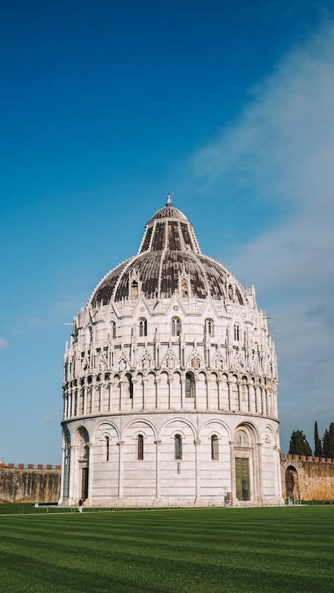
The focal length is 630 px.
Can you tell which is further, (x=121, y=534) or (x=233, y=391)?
(x=233, y=391)

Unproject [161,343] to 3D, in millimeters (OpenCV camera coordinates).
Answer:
(-609, 5017, 67438)

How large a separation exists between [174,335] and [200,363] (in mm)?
4591

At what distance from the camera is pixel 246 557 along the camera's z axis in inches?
642

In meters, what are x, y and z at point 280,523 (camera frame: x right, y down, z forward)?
(5.13, 10.23, 28.30)

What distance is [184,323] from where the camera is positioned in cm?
6825

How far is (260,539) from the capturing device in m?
20.5

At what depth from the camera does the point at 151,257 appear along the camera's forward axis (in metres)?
75.1

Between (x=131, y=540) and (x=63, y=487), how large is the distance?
52748 mm

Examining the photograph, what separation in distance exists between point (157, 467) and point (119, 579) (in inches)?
1984

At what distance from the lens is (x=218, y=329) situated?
228ft

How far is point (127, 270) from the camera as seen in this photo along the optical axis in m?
74.6

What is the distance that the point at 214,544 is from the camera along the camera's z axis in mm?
19172

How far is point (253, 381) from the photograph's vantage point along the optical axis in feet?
226

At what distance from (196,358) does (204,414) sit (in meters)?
5.97

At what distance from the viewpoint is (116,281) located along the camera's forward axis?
2908 inches

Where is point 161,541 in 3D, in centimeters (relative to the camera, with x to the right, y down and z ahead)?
(-16, 788, 2014)

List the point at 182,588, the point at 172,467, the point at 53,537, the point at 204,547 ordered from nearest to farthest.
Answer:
the point at 182,588, the point at 204,547, the point at 53,537, the point at 172,467

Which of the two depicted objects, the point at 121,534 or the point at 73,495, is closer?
the point at 121,534

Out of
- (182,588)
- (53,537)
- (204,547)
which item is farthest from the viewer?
(53,537)

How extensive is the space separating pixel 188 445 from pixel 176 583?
5131 centimetres

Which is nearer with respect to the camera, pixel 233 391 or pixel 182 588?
pixel 182 588

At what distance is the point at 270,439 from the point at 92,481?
20.2 m
